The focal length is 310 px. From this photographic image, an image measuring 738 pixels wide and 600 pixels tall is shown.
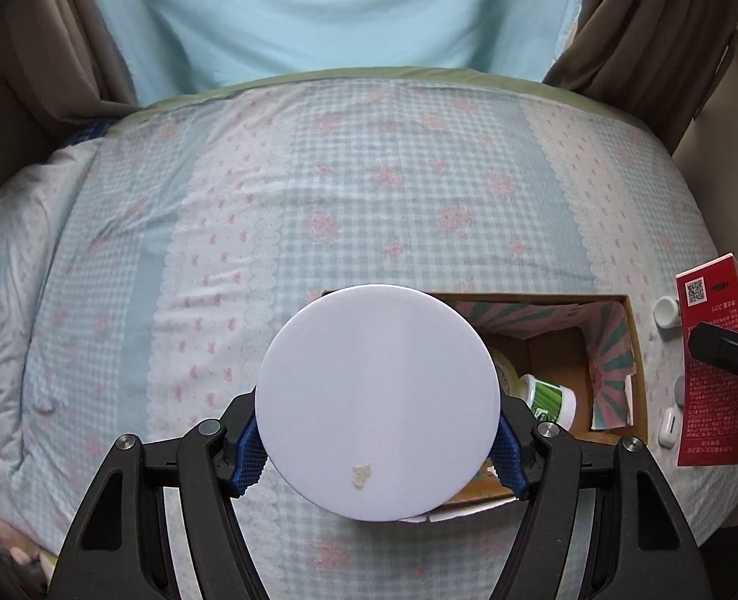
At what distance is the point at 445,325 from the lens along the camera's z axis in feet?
0.276

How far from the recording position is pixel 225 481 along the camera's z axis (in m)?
0.064

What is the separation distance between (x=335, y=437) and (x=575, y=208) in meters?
0.488

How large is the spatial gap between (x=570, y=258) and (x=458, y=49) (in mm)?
700

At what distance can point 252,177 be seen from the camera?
16.57 inches

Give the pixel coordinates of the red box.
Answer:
[713, 407]

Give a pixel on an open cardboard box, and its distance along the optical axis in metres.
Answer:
(634,362), 0.227 metres

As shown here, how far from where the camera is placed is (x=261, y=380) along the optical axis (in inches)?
3.24

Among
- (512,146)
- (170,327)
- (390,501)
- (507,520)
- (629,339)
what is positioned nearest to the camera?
(390,501)

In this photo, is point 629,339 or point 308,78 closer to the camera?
point 629,339

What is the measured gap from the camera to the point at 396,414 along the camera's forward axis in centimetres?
7.8

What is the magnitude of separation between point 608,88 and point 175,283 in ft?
3.386

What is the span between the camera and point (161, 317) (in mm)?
349

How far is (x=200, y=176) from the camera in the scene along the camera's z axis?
42.8 cm

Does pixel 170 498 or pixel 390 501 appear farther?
pixel 170 498

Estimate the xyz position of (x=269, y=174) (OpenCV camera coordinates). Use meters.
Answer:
(-0.150, -0.185, 0.421)

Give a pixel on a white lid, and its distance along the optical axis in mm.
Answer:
(378, 403), 79 mm

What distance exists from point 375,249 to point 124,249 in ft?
1.334

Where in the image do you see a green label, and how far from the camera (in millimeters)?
[548,398], 249 millimeters

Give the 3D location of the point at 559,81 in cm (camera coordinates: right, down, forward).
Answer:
(49.8, -57.2, 55.6)

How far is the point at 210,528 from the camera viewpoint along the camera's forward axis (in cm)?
4.5
